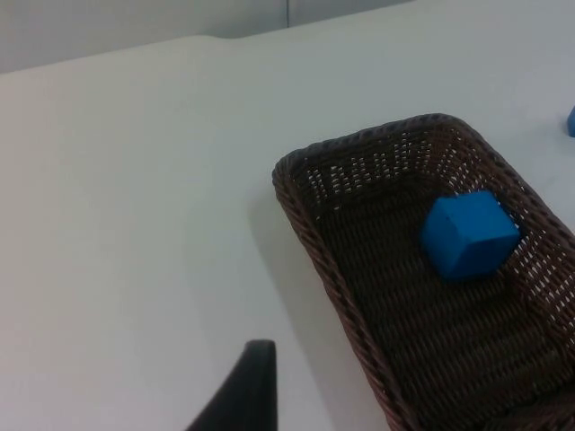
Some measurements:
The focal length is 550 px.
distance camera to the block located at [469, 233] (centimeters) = 43.1
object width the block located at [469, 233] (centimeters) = 7.2
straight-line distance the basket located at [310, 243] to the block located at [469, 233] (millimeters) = 124
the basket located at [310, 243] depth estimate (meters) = 0.424
